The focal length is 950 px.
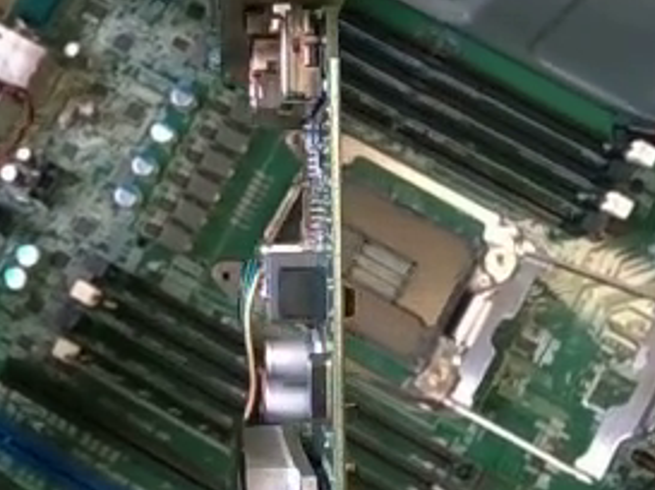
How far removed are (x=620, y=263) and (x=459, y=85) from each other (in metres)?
0.084

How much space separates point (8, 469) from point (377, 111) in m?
0.185

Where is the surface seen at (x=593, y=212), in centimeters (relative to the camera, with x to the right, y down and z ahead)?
(9.0, -1.2, 33.7)

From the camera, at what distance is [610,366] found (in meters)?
0.346

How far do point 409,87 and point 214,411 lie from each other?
13.6cm

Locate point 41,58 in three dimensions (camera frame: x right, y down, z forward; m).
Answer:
(-0.098, -0.064, 0.312)

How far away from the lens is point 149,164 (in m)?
0.333

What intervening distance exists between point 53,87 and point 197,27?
0.191 feet

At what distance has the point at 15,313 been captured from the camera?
0.334 meters

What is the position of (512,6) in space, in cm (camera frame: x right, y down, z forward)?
(5.9, -7.8, 31.2)

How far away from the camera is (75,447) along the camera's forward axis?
33.2cm

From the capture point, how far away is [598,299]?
34.8 centimetres

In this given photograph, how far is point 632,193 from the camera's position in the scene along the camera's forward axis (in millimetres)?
344

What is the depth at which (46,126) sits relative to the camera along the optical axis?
0.339 metres

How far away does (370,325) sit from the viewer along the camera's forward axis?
341 millimetres

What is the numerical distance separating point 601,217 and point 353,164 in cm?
8.5

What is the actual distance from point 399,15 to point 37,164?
0.145 m

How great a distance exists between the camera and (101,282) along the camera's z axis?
326mm
